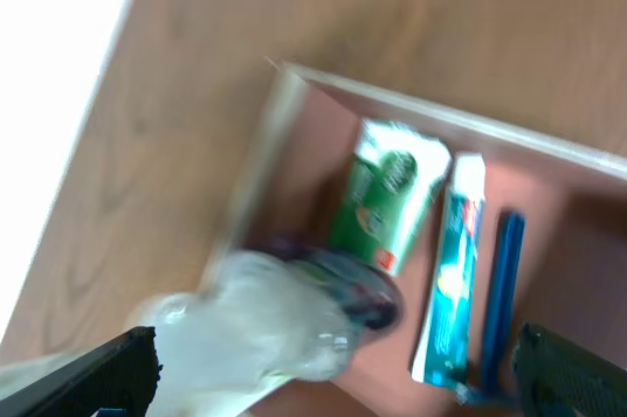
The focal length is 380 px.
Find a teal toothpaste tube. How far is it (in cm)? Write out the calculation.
Pixel: (439, 362)
Edge pixels: (438, 385), (460, 155)
Size in the image = sqrt((460 - 438)^2 + (385 - 155)^2) = 231 px
Physical size ≈ 14.2 cm
Depth = focal length * physical size / size in the image = 380 * 14.2 / 231 = 23.4 cm
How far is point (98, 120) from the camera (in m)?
0.424
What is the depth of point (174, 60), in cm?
37.5
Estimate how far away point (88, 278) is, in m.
0.416
